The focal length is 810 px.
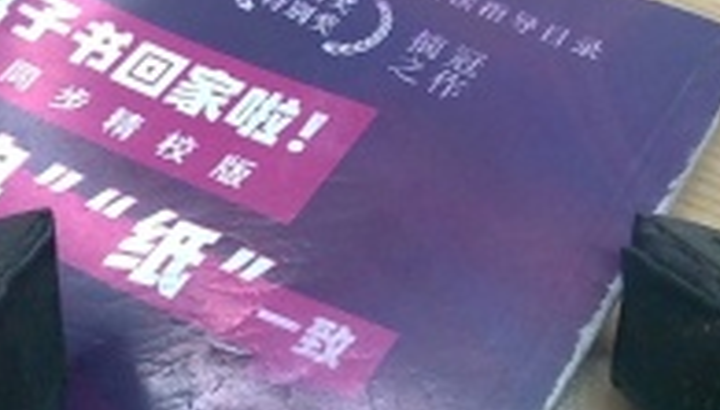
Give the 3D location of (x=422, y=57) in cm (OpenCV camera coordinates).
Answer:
(0.9, -2.3, 12.5)

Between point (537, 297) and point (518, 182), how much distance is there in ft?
0.057

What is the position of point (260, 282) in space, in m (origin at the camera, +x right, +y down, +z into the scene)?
(-0.013, 0.010, 0.105)

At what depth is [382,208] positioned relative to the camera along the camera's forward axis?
11.1 centimetres

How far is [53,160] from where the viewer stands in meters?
0.115

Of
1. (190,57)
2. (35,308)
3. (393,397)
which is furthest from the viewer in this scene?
(190,57)

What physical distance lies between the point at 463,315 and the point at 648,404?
0.93 inches

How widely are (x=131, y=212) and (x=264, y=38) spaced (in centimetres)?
3.6

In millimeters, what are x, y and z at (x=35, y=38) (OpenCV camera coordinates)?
(-53, -27, 127)

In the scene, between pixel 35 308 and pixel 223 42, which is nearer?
pixel 35 308

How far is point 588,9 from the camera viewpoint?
0.427ft

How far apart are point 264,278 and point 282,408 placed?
0.018 metres

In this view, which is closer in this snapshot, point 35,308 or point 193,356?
point 35,308

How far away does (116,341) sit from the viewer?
100mm

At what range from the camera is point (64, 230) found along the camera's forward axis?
0.109 meters

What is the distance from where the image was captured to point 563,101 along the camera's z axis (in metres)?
0.121

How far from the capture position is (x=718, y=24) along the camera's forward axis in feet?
0.420

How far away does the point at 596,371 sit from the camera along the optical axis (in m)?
0.108

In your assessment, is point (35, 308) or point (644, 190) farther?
point (644, 190)

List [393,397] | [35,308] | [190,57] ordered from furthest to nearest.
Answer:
[190,57] → [393,397] → [35,308]

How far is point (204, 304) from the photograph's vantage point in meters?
0.103

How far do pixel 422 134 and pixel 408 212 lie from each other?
0.044 feet
